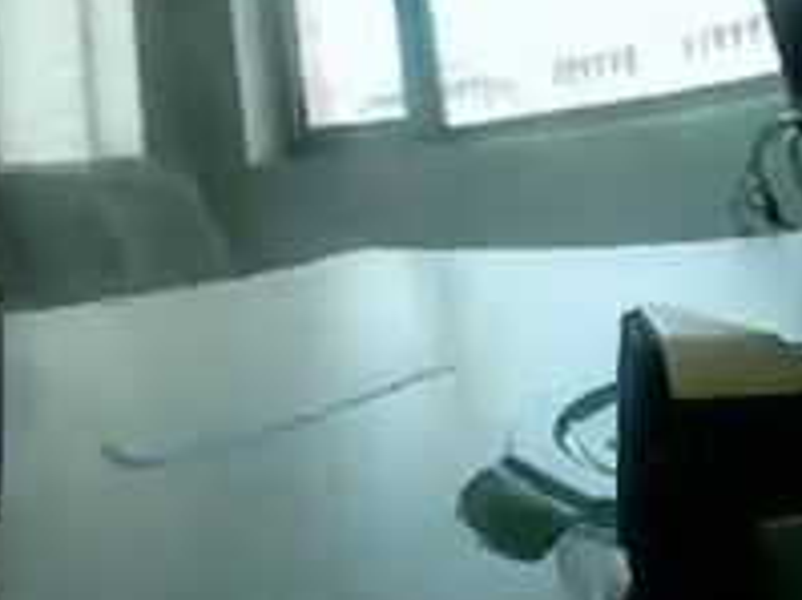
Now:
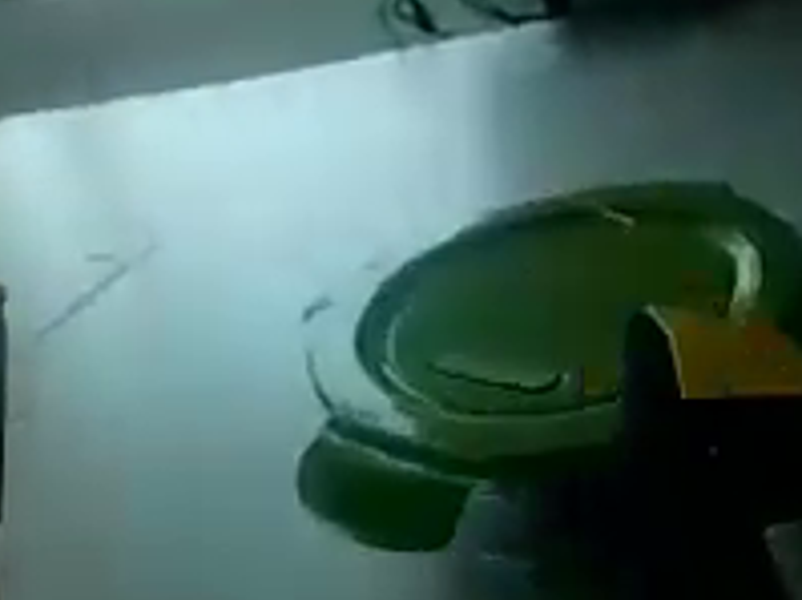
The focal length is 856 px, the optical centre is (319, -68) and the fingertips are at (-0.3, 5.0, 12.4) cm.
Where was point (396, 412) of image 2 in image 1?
[571, 470]
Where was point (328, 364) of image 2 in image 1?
[524, 433]
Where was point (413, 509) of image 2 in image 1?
[541, 535]
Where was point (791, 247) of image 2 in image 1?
out of view
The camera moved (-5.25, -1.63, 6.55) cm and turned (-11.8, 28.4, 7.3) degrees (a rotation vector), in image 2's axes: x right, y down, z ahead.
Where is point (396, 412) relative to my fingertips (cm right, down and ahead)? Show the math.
In image 1: (571, 470)
Lens distortion: too large to triangulate
Depth ≈ 21.0 cm
Right of the camera ≈ 2.1 cm
Down from the camera ≈ 13.4 cm
Offset = (right, down, depth) − fingertips = (2.1, 13.4, 21.0) − (-0.3, 5.0, 12.4) = (2.4, 8.4, 8.6) cm
If I closed now, would that point be between the fingertips? no
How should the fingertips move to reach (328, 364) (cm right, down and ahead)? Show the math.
In image 1: (524, 433)
Lens distortion: too large to triangulate
Depth ≈ 24.5 cm
Right of the camera ≈ 0.3 cm
Down from the camera ≈ 13.6 cm
Offset = (right, down, depth) − fingertips = (0.3, 13.6, 24.5) − (-0.3, 5.0, 12.4) = (0.6, 8.6, 12.1) cm
If I closed now, would that point be between the fingertips? no
